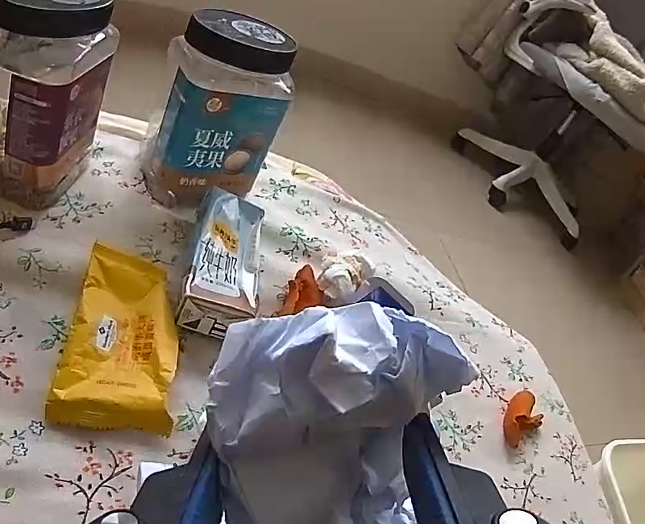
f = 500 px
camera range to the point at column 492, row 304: 1066 millimeters
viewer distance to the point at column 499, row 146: 1645 millimeters
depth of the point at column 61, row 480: 221 millimeters
